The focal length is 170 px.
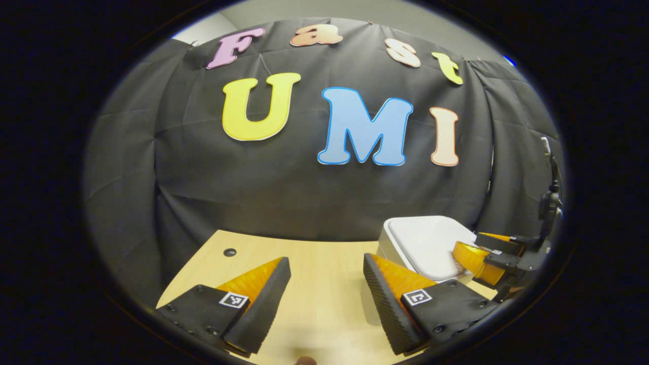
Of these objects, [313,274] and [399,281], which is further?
[313,274]

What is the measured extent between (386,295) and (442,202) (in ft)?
2.807

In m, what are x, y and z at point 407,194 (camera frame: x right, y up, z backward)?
(0.380, -0.042, -0.662)

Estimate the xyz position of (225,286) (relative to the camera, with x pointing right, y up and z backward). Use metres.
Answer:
(-0.067, -0.077, -0.074)

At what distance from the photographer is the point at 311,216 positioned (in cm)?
66.8

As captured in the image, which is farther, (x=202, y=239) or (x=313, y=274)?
(x=202, y=239)

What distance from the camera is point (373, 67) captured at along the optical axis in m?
0.492

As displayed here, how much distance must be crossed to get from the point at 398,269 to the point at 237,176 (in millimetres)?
652

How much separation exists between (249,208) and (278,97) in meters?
0.533

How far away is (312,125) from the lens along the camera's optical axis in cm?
56.1

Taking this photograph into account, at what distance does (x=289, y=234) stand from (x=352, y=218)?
290 millimetres

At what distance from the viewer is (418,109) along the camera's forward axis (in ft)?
1.810

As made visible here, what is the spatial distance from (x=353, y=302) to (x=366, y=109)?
0.769 meters

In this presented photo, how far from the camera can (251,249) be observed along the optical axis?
0.590 meters

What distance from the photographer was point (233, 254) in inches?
20.91

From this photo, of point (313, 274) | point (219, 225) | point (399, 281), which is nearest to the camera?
point (399, 281)

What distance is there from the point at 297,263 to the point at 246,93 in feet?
2.558

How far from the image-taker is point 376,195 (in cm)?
65.6

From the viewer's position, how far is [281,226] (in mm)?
677

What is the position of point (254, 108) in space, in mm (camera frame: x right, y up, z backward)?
(-268, 342, -523)

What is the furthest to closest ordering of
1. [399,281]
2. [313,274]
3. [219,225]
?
[219,225] → [313,274] → [399,281]

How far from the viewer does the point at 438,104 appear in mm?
541
